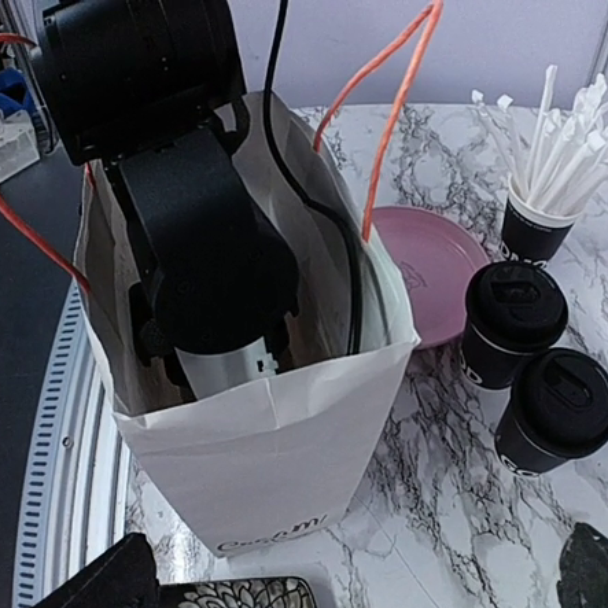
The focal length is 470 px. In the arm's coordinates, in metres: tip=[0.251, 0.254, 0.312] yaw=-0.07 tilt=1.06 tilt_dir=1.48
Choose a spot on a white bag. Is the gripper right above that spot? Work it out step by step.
White bag: at (261, 463)
Going straight down, the gripper lands at: (348, 601)
Offset right in the image ≈ -0.040 m
Offset up in the image ≈ 0.055 m
Image right, in the arm's axes = (cos(yaw), sin(yaw)) = (cos(-0.07), sin(-0.07)) = (0.998, -0.070)
Image up, in the arm's axes = (-sin(yaw), cos(yaw)) = (0.070, 0.998)
Move = offset right × image right + offset up × image up = -0.040 × (0.998, -0.070) + 0.055 × (0.070, 0.998) = (-0.036, 0.058) m
New position = tip + move = (0.251, 0.254) + (-0.036, 0.058) = (0.215, 0.312) m
Distance to move = √((-0.036)² + 0.058²) = 0.068 m
Lined up (within 0.02 m)? 0.068 ≥ 0.02, so no
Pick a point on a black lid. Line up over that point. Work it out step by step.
Black lid: at (566, 398)
Going straight down, the gripper lands at: (348, 601)
Offset right in the image ≈ 0.158 m
Offset up in the image ≈ 0.125 m
Image right, in the arm's axes = (cos(yaw), sin(yaw)) = (cos(-0.07), sin(-0.07)) = (0.998, -0.070)
Image up, in the arm's axes = (-sin(yaw), cos(yaw)) = (0.070, 0.998)
Move = offset right × image right + offset up × image up = 0.158 × (0.998, -0.070) + 0.125 × (0.070, 0.998) = (0.166, 0.114) m
New position = tip + move = (0.251, 0.254) + (0.166, 0.114) = (0.417, 0.368) m
Distance to move = √(0.166² + 0.114²) = 0.201 m
Lined up before moving (within 0.02 m)? 0.201 ≥ 0.02, so no
